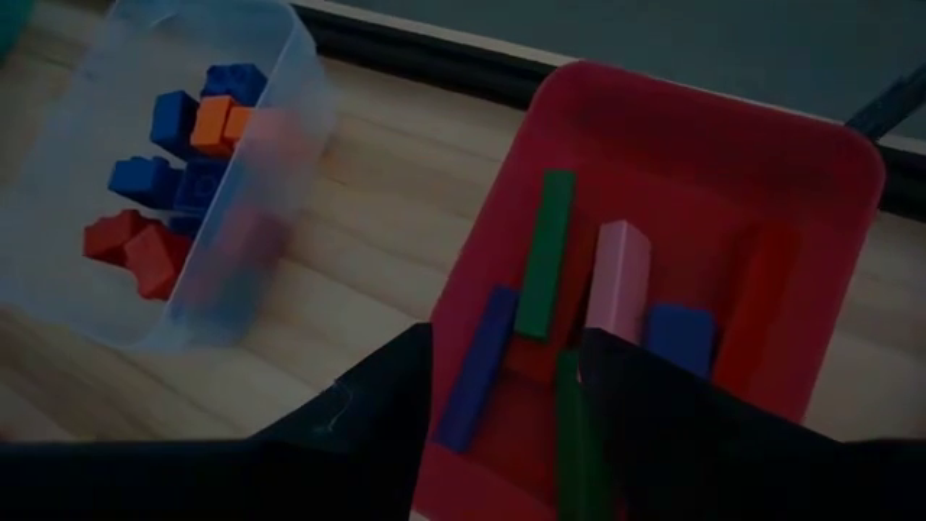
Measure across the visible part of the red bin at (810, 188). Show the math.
Physical size ~ 12.9 cm
Edge pixels: (457, 260), (814, 384)
Apparent size = sqrt((814 - 457)**2 + (384 - 260)**2) = 378 px
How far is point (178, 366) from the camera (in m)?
0.269
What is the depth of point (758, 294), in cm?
19.3
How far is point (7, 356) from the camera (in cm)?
29.6
